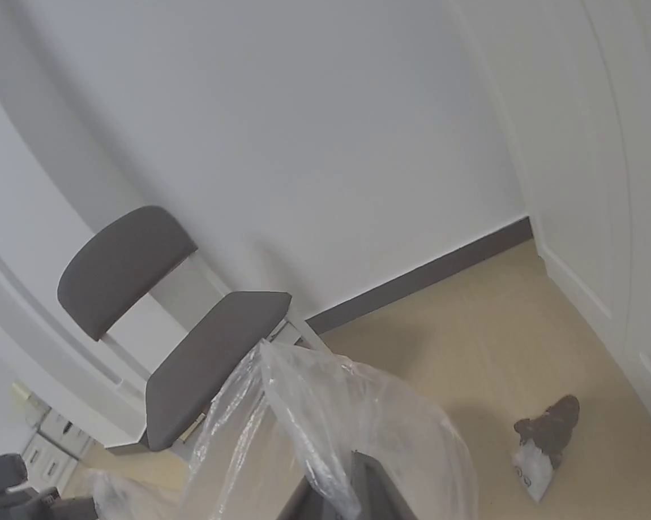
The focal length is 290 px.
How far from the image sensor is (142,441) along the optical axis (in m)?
1.17

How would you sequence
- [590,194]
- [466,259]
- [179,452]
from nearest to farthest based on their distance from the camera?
[590,194]
[179,452]
[466,259]

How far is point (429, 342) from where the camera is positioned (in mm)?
822

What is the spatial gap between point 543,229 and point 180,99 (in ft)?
3.57

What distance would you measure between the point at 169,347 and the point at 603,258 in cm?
121.7

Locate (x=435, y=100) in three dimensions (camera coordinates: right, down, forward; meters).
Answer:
(0.304, -0.464, 0.765)

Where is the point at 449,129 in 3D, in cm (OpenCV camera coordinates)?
(35.4, -39.1, 79.7)

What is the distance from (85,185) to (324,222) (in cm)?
79.0

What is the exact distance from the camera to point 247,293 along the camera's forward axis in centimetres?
72.5

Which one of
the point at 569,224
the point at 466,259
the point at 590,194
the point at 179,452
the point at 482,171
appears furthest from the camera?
the point at 466,259

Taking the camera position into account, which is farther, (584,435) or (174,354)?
(174,354)

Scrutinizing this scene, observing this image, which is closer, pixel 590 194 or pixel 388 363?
pixel 590 194

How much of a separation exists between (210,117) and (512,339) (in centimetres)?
107.6

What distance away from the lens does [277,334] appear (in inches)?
22.38

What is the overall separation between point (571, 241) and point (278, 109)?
0.82 metres

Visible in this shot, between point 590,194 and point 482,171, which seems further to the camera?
point 482,171

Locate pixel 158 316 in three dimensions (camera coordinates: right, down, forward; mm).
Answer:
(-548, 168, 874)

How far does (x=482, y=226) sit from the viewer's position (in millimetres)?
921

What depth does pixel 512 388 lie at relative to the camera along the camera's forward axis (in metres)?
0.55

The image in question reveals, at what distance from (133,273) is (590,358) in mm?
1133

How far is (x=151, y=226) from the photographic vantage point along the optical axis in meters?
0.75

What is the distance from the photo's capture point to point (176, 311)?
0.90m

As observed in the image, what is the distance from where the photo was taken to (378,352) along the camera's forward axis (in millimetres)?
917
